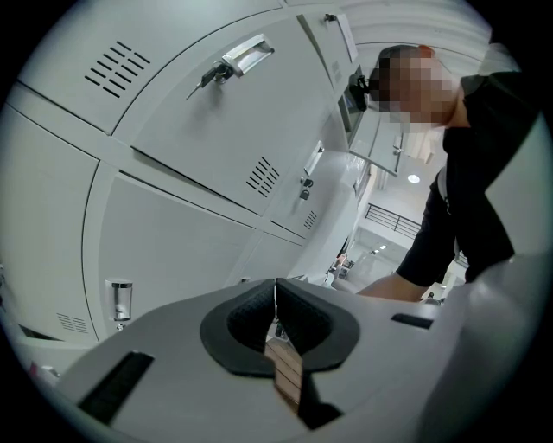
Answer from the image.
As for the spot at pixel [212, 202] and the spot at pixel [395, 216], the farther away is the spot at pixel [395, 216].
Measured in 3D, the distance from the spot at pixel [292, 109] to the spot at pixel [395, 216] is 624 cm.
From the spot at pixel [212, 202] to the spot at pixel [285, 230] it is 24 cm.
From where the picture was taken, the spot at pixel [331, 137] is about 37 cm away.
The spot at pixel [285, 230] lies at roughly 39 cm from the camera.
